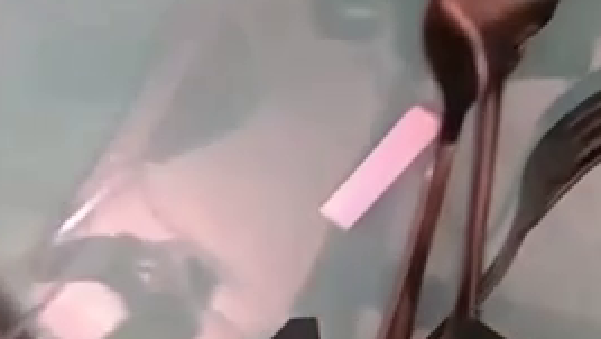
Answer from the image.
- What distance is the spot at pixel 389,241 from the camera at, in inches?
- The camera is 8.0 inches from the spot at pixel 389,241.
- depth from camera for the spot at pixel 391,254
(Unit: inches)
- Approximately 8.1 inches.
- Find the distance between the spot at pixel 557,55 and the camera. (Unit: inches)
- 6.7 inches or so.
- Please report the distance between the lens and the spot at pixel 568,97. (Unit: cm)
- 17.3 centimetres or so.
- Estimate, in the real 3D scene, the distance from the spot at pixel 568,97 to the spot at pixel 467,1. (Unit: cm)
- Approximately 3.6 centimetres.
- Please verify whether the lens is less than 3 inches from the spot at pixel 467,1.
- No.
